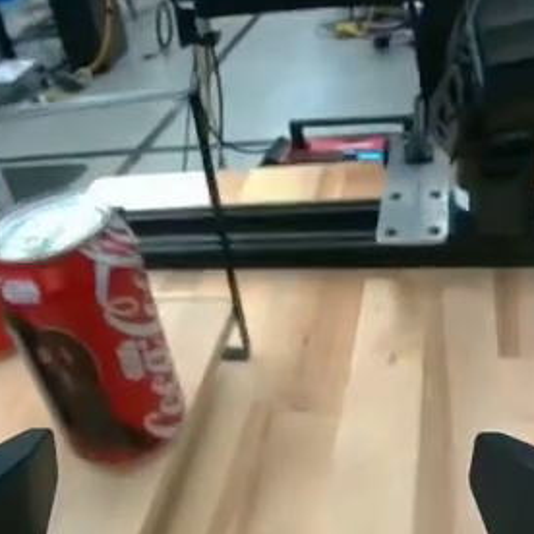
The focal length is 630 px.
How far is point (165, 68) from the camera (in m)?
3.802
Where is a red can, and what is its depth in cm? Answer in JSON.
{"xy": [68, 275], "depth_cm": 24.3}
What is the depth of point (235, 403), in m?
0.394
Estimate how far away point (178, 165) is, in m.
2.758
